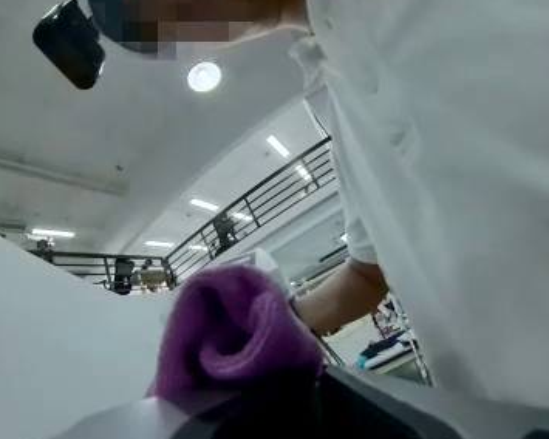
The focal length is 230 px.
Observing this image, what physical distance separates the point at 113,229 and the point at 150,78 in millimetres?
4388

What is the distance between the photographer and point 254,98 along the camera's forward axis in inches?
180.37

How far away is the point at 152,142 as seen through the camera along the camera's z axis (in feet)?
16.325

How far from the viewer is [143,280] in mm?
4480

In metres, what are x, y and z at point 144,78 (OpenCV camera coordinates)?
(-2.469, -2.664, 3.913)

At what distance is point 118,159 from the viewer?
16.388ft

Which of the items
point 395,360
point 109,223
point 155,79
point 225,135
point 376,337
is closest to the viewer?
point 395,360

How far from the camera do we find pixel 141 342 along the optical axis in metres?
2.214

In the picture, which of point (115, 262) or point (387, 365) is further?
point (115, 262)

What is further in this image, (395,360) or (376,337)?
(376,337)

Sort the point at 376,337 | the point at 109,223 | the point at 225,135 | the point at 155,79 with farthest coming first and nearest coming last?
the point at 109,223 > the point at 225,135 > the point at 155,79 > the point at 376,337

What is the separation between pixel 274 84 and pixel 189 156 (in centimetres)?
241.7

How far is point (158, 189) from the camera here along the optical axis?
18.848ft

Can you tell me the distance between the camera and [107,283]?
12.828 ft

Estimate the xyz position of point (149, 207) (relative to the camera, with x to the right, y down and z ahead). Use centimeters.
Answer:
(-335.9, -36.0, 606.2)

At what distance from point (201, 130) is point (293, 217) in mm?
2915

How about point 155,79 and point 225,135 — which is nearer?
point 155,79

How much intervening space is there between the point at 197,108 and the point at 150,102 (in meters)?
0.936

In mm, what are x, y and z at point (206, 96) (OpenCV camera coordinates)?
(-1397, -2468, 4489)

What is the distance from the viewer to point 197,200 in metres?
6.910

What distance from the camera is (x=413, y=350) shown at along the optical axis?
103.5 cm

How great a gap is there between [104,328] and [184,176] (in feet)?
13.567

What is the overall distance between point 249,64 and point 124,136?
9.768ft
